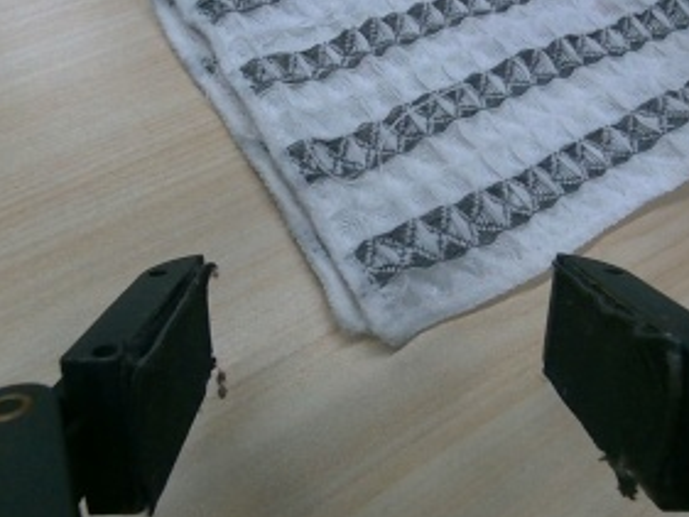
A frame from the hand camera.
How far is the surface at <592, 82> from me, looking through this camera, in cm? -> 16.9
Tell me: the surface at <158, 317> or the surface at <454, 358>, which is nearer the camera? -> surface at <158, 317>
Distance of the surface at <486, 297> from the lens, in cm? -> 13.4
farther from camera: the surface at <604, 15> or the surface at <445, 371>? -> surface at <604, 15>
